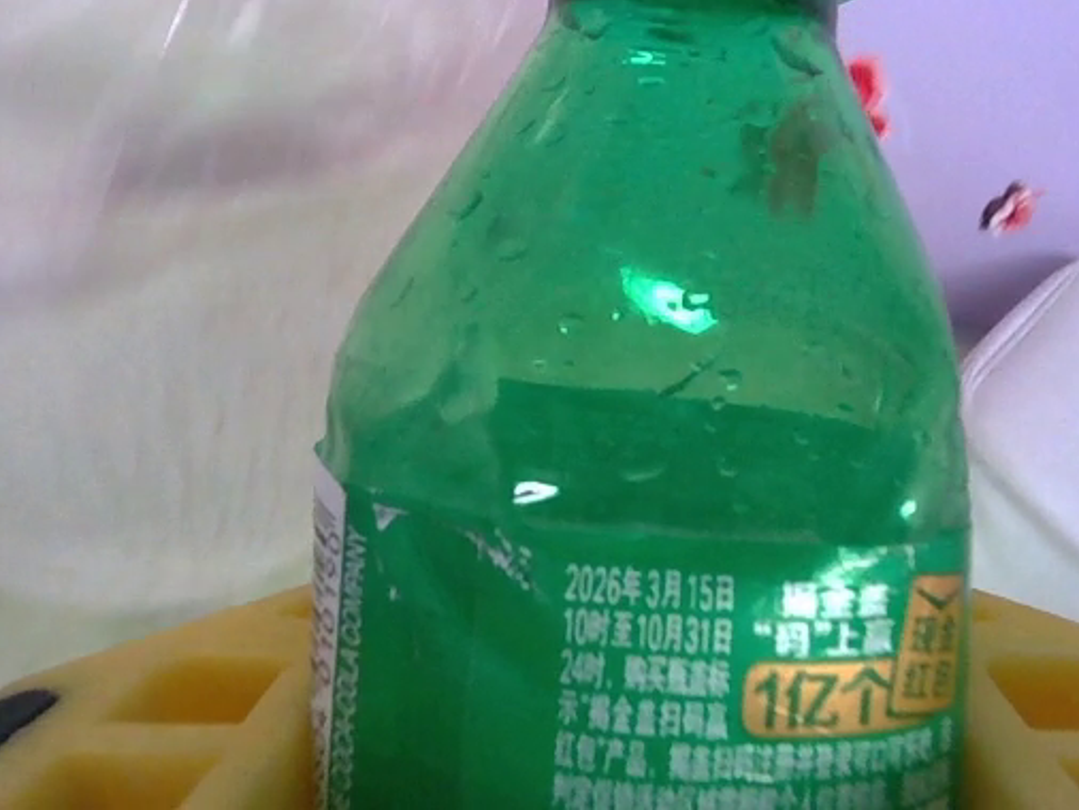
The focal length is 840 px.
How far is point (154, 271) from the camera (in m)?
0.37
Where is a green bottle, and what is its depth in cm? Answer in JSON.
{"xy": [645, 427], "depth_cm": 5.8}
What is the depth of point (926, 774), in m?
0.06
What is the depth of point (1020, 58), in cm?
50.3
